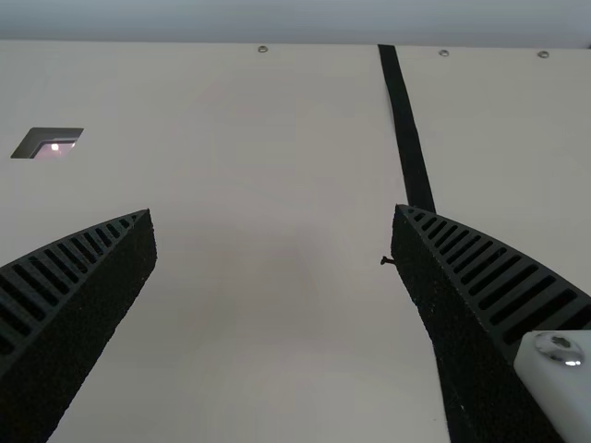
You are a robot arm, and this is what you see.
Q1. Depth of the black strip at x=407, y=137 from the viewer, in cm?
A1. around 40cm

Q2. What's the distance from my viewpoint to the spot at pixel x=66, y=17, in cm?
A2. around 56cm

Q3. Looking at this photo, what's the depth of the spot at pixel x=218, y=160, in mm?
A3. around 384mm

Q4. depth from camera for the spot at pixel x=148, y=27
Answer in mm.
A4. around 563mm

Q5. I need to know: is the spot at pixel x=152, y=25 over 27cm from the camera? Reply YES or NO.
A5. YES

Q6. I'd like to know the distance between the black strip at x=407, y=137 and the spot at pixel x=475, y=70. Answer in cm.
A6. around 18cm

